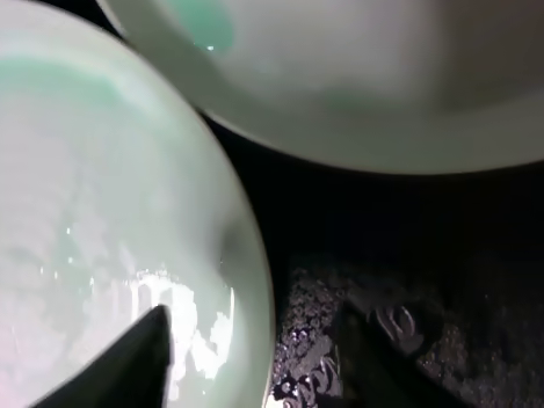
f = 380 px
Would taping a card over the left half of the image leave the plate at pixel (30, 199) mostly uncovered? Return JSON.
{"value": "no"}

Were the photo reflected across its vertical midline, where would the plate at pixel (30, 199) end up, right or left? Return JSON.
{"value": "right"}

